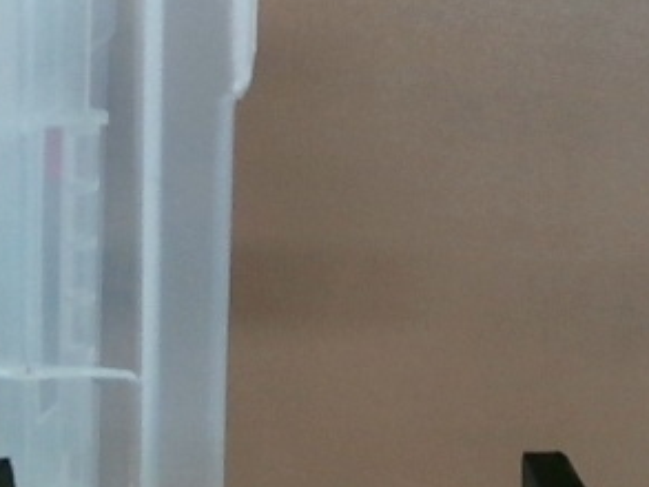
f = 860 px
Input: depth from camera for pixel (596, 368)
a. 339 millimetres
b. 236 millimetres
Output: a. 339 millimetres
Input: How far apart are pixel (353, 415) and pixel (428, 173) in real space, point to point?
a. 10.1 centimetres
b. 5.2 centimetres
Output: a. 10.1 centimetres
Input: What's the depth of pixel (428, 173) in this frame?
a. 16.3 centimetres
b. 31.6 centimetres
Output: b. 31.6 centimetres
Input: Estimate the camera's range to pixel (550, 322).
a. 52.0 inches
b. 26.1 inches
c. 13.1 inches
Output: c. 13.1 inches
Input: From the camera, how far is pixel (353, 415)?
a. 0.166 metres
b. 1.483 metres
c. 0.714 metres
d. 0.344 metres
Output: d. 0.344 metres
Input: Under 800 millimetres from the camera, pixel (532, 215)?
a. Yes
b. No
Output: a. Yes
